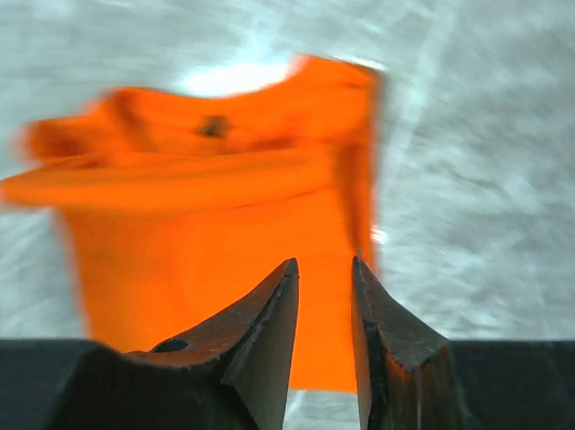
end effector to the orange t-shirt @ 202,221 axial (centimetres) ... 9.4
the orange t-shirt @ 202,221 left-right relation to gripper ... left
